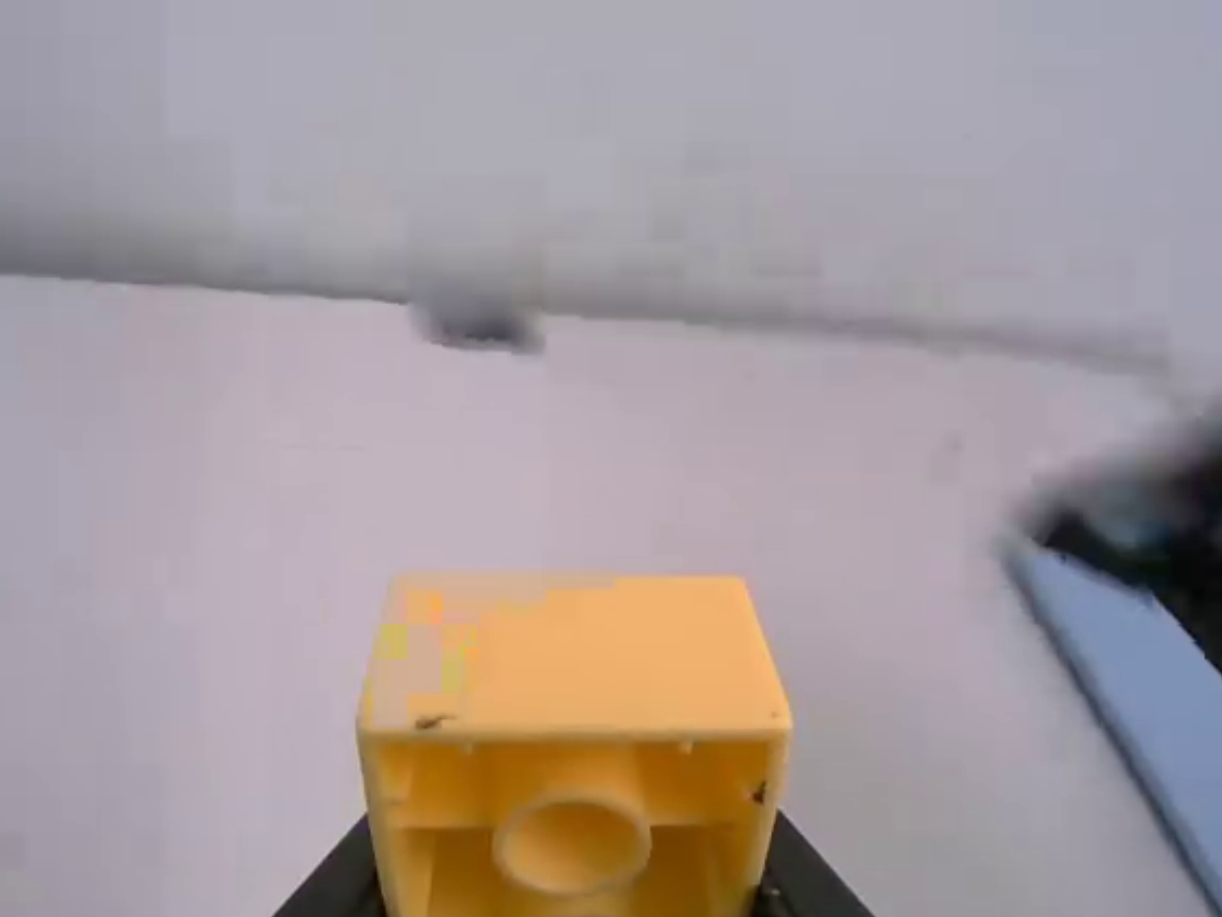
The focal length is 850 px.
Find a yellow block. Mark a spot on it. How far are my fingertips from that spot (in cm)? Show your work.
Where the fingertips would meet: pixel (569, 835), depth: about 9.5 cm
Yellow block: pixel (590, 675), depth: about 7.0 cm
Forward = object depth - fingertip depth = 7.0 - 9.5 = -2.5 cm
Right of the fingertips: about 0.2 cm
Down from the fingertips: about -2.2 cm
Distance = sqrt(forward^2 + right^2 + down^2) = sqrt((-2.5)^2 + 0.2^2 + (-2.2)^2) = 3.3 cm
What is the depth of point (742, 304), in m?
0.606
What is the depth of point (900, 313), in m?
0.687
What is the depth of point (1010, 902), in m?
0.428
